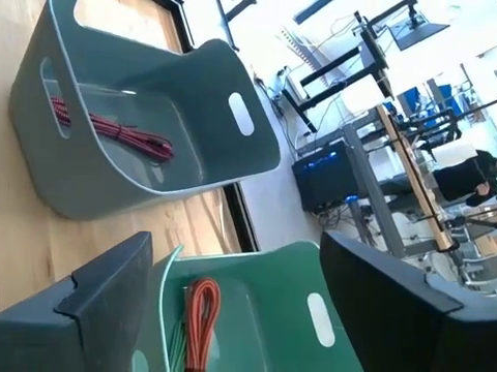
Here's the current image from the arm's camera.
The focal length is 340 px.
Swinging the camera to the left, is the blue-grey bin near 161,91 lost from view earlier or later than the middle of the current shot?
Later.

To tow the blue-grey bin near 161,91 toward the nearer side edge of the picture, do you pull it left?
Yes.

